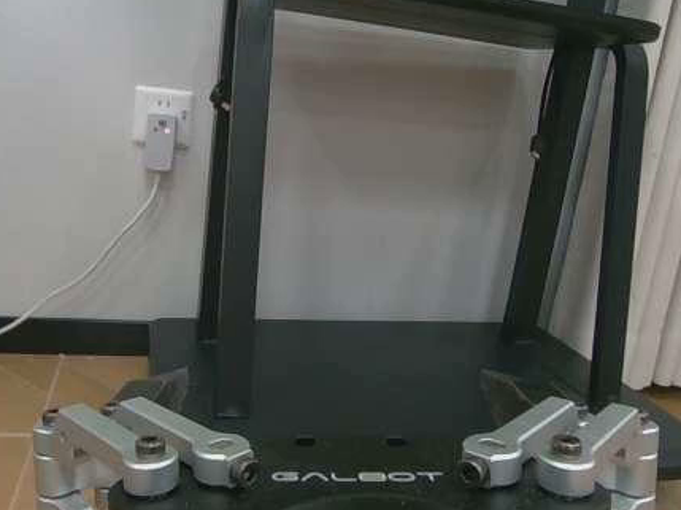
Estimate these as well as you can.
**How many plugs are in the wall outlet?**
One.

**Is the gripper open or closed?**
It looks open.

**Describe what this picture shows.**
A robot gripper with silver linkages faces a black metal stand in front of a pale wall, with a white plug and cable in an outlet to the left.

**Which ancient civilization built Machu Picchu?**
The Inca civilization built Machu Picchu.

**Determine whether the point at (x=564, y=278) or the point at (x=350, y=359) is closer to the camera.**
point at (x=350, y=359)

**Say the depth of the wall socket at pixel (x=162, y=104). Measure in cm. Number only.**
92.0

